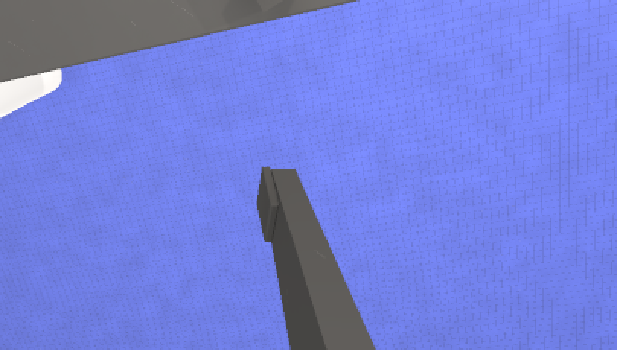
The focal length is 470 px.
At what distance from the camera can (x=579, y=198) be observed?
1273mm

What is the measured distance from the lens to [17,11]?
36.4 cm

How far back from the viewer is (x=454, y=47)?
3.639 feet

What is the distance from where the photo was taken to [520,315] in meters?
1.38

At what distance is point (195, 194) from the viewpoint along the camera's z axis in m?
1.16

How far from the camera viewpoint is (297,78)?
1090 mm

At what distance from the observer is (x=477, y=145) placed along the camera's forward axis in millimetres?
1198
